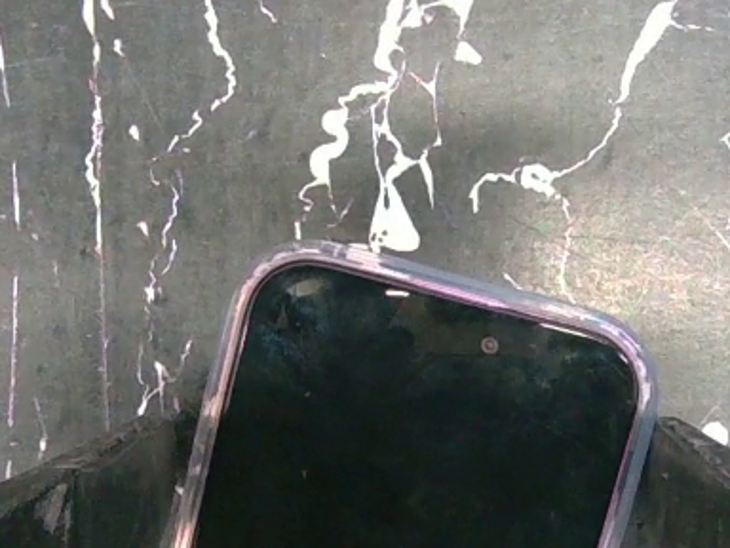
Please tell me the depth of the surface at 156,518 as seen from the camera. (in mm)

143mm

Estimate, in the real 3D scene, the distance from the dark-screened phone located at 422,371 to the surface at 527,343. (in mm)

19mm

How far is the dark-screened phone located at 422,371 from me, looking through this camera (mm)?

146mm

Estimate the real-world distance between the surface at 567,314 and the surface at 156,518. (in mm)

80mm

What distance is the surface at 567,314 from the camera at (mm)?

146mm

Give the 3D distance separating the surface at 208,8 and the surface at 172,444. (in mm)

79mm

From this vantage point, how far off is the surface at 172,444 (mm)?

152mm

